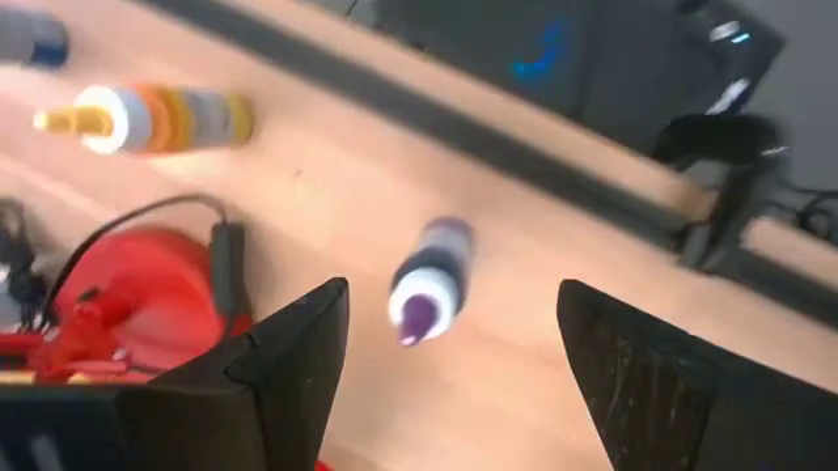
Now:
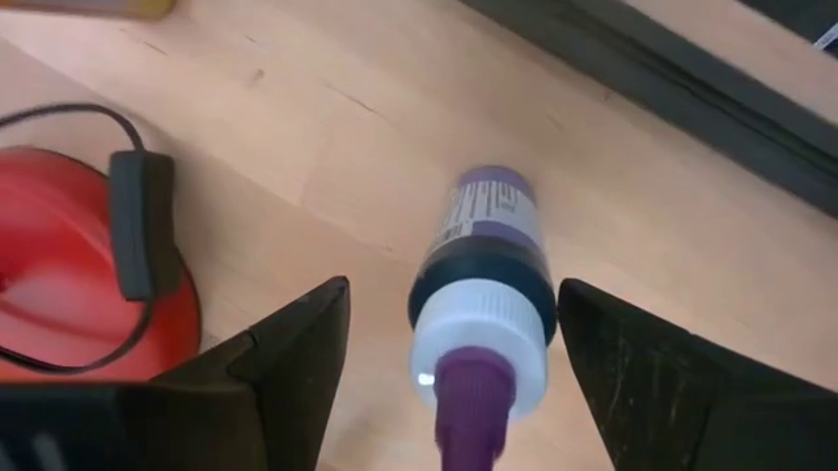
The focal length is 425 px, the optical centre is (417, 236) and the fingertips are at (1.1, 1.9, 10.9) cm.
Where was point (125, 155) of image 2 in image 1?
[216, 225]
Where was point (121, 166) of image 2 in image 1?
[218, 233]
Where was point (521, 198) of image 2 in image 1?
[461, 237]
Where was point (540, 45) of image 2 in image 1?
[464, 150]
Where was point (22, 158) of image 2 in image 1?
[147, 234]
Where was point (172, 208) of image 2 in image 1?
[244, 258]
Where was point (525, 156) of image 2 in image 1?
[461, 212]
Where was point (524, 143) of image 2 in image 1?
[460, 204]
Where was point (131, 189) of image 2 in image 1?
[222, 245]
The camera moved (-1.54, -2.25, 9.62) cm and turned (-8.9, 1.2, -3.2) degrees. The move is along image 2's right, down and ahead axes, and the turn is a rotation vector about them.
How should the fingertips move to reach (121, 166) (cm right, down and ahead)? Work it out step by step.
Same point in image 1: (218, 233)
Lens distortion: small
With the camera's turn undone = (218, 233) rotated by (8.9, -1.2, 3.2) degrees = (206, 154)
Disparity in x = 206 - 121 = 85 px
Pixels from centre = 206 - 417 = -211 px
Depth = (focal length * move right - pixels from centre * move ahead) / disparity = (425 * (-1.54) - (-211) * 9.62) / 85 = (-654.5 - (-2029.82)) / 85 = 1375.32 / 85 = 16.2 cm
Right of the camera = (x - centre x) * depth / focal length = (121 - 417) * 16.2 / 425 = -11.3 cm
Down from the camera = (y - centre y) * depth / focal length = (166 - 236) * 16.2 / 425 = -2.7 cm
From the fingertips = (right, down, depth) - fingertips = (-11.3, -2.7, 16.2) - (1.1, 1.9, 10.9) = (-12.4, -4.6, 5.3) cm
Would the fingertips close on that exact spot? no
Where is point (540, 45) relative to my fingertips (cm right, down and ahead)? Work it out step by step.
Same point in image 1: (464, 150)
Lens distortion: small
With the camera's turn undone = (464, 150) rotated by (8.9, -1.2, 3.2) degrees = (464, 81)
Disparity in x = 464 - 540 = -76 px
Pixels from centre = 464 - 417 = 47 px
Depth = (focal length * move right - pixels from centre * move ahead) / disparity = (425 * (-1.54) - 47 * 9.62) / (-76) = (-654.5 - 452.14) / (-76) = -1106.64 / (-76) = 14.6 cm
Right of the camera = (x - centre x) * depth / focal length = (540 - 417) * 14.6 / 425 = 4.2 cm
Down from the camera = (y - centre y) * depth / focal length = (45 - 236) * 14.6 / 425 = -6.6 cm
From the fingertips = (right, down, depth) - fingertips = (4.2, -6.6, 14.6) - (1.1, 1.9, 10.9) = (3.1, -8.5, 3.7) cm
Would the fingertips close on that exact spot? no
